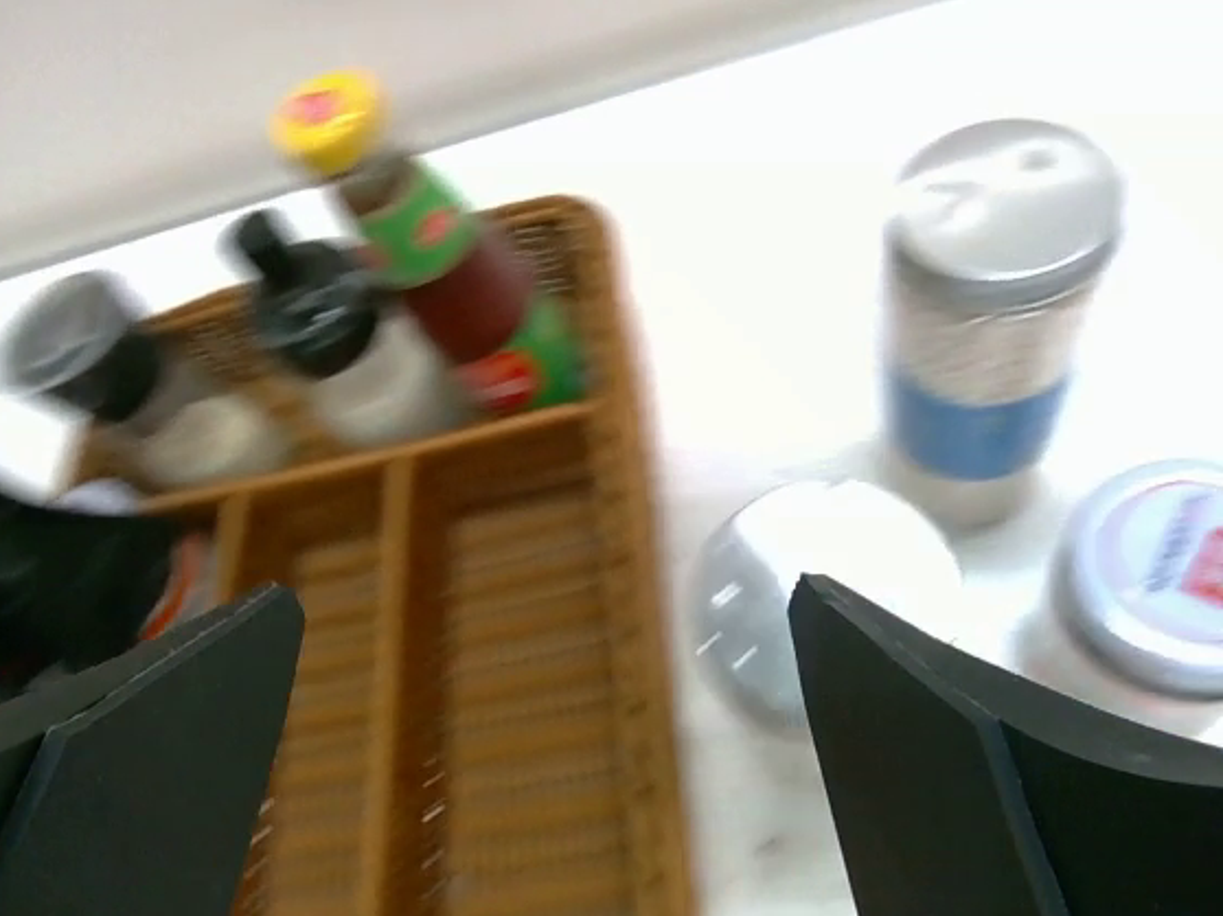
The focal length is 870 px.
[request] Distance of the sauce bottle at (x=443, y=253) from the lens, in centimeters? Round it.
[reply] 30
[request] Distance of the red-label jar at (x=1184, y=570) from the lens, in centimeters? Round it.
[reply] 22
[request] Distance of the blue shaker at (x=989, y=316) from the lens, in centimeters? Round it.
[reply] 23
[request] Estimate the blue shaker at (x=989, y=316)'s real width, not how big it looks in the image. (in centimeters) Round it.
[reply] 6
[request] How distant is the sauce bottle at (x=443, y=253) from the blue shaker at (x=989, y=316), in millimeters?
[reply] 173
